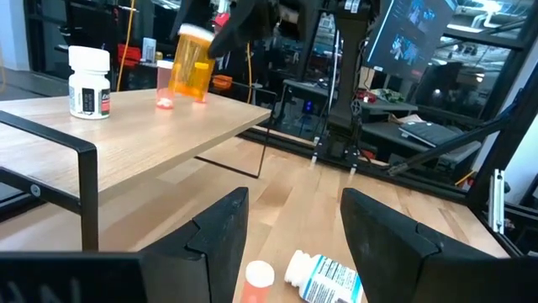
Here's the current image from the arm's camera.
If the image were rotated 180 degrees, which side of the white labelled bottle at (328, 281) would the white cap at (90, 59) be on, right or left?
Answer:
Right.
If you walked around to the far side and faced the camera, would the small orange bottle at (258, 272) be on your left or right relative to the white cap at (90, 59)?
Answer:
Left.
